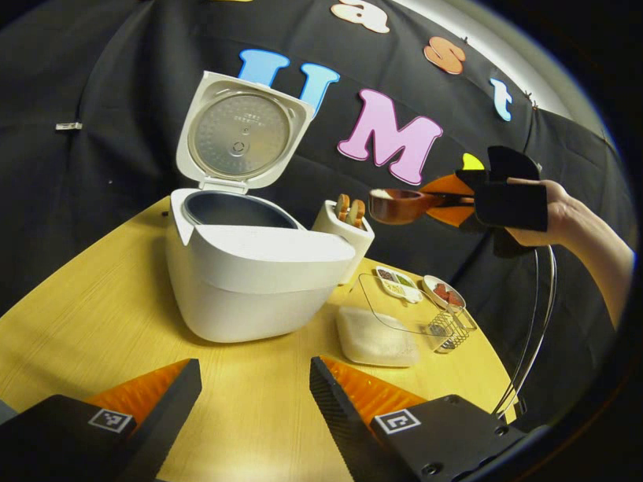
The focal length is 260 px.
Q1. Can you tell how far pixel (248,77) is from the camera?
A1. 605 millimeters.

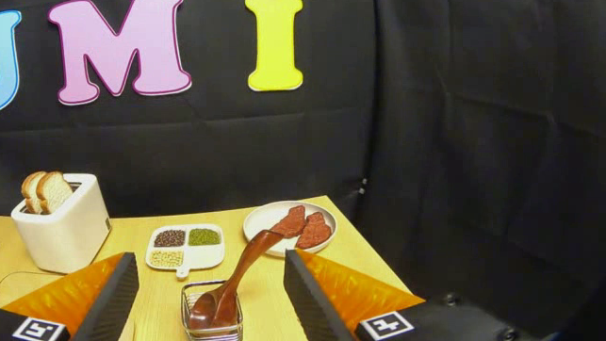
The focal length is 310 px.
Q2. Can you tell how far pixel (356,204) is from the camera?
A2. 1174 millimeters.

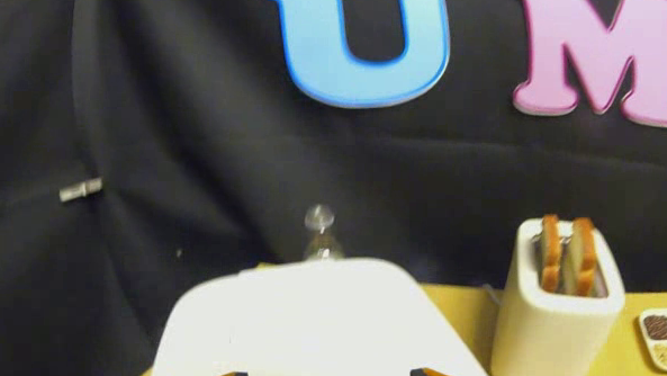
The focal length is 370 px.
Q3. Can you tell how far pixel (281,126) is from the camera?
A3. 627 millimeters.

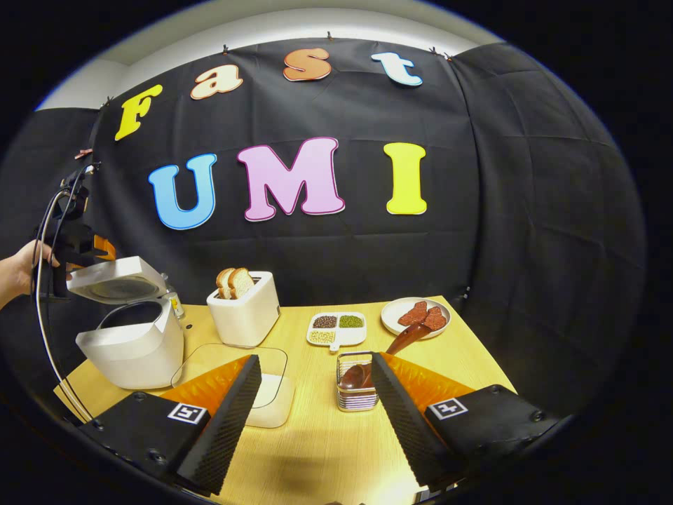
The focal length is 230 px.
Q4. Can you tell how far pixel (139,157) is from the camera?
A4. 585 millimeters.

